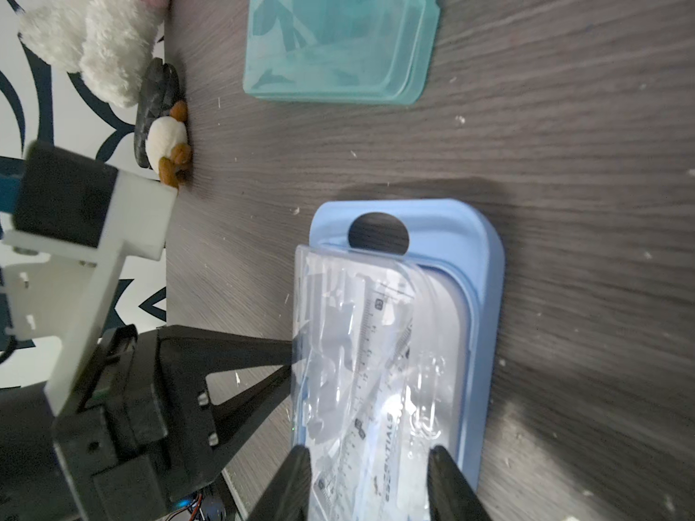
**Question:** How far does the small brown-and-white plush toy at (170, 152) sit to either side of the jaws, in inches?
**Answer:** Approximately 9.8 in to the left.

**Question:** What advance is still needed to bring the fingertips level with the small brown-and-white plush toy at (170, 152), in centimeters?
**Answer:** Around 33.3 cm to go.

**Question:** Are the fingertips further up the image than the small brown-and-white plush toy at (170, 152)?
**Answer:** No.

